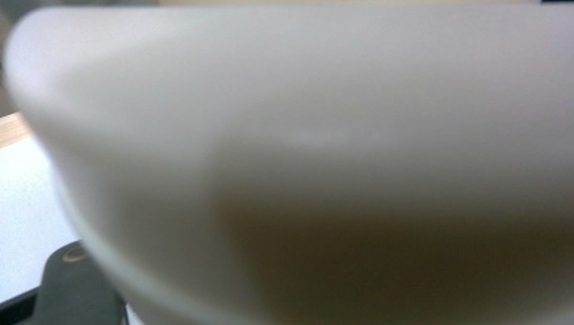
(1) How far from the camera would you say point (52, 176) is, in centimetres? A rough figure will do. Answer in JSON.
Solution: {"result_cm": 18}
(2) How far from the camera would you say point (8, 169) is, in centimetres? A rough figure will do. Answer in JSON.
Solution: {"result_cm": 19}
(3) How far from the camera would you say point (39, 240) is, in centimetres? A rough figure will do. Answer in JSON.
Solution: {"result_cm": 15}
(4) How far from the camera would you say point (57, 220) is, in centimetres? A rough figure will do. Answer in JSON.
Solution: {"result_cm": 16}
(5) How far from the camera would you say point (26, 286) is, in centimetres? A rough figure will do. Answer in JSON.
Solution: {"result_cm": 13}
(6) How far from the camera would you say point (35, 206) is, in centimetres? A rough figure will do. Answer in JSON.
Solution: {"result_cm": 17}
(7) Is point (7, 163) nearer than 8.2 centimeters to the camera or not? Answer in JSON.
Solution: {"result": false}
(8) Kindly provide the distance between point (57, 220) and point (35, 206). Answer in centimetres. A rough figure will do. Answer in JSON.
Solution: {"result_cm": 2}
